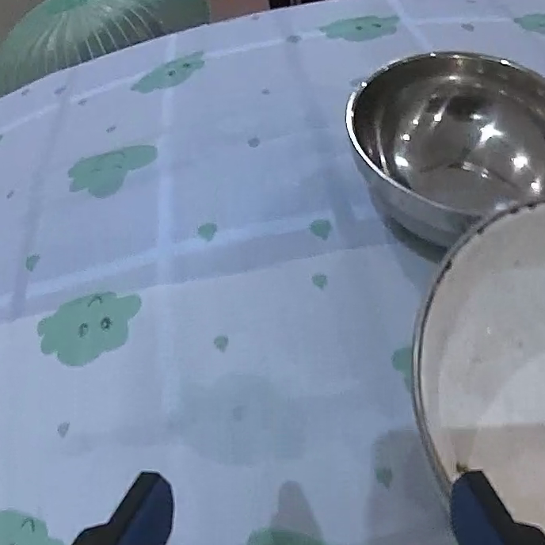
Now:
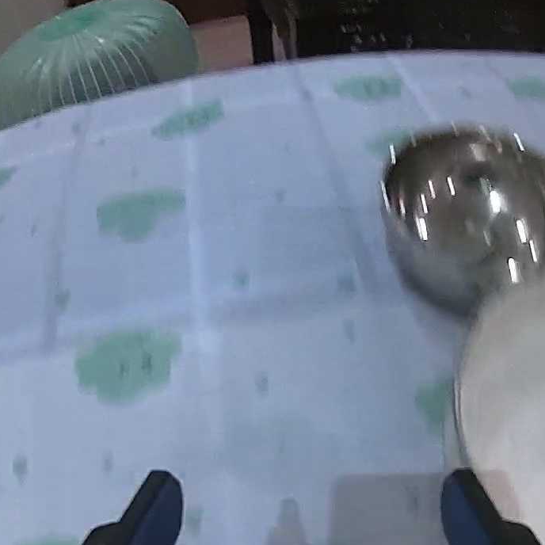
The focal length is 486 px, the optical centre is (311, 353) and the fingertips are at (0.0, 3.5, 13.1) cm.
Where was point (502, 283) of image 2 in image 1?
[488, 214]
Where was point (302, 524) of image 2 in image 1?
[260, 497]
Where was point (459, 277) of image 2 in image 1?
[445, 216]
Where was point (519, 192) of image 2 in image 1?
[515, 119]
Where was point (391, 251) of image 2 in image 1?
[371, 192]
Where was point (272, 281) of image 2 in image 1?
[241, 230]
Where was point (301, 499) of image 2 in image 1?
[259, 468]
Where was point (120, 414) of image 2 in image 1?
[79, 377]
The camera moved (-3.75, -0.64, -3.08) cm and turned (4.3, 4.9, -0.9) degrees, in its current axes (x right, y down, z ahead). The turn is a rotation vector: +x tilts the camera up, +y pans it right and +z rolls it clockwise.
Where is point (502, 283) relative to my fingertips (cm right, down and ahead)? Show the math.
Match in image 1: (488, 214)
Lens distortion: large, but it mostly cancels out here
Without the rotation = (488, 214) rotated by (-4.3, -4.9, 0.9) degrees = (441, 258)
Disparity in x = 441 - 502 = -61 px
Pixels from centre = 441 - 311 = 130 px
Depth = (focal length * move right - pixels from centre * move ahead) / disparity = (486 * (-3.75) - 130 * (-3.08)) / (-61) = (-1822.5 - (-400.4)) / (-61) = -1422.1 / (-61) = 23.3 cm
Right of the camera ~ 9.7 cm
Down from the camera ~ -3.6 cm
From the fingertips = (right, down, depth) - fingertips = (9.7, -3.6, 23.3) - (0.0, 3.5, 13.1) = (9.7, -7.1, 10.2) cm
Between the fingers? no
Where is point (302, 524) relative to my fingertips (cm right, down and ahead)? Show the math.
Match in image 1: (260, 497)
Lens distortion: small
Without the rotation = (260, 497) rotated by (-4.3, -4.9, 0.9) degrees = (213, 539)
Disparity in x = 213 - 302 = -89 px
Pixels from centre = 213 - 311 = -98 px
Depth = (focal length * move right - pixels from centre * move ahead) / disparity = (486 * (-3.75) - (-98) * (-3.08)) / (-89) = (-1822.5 - 301.84) / (-89) = -2124.34 / (-89) = 23.9 cm
Right of the camera ~ -0.5 cm
Down from the camera ~ 8.7 cm
From the fingertips = (right, down, depth) - fingertips = (-0.5, 8.7, 23.9) - (0.0, 3.5, 13.1) = (-0.5, 5.2, 10.8) cm
Between the fingers? no
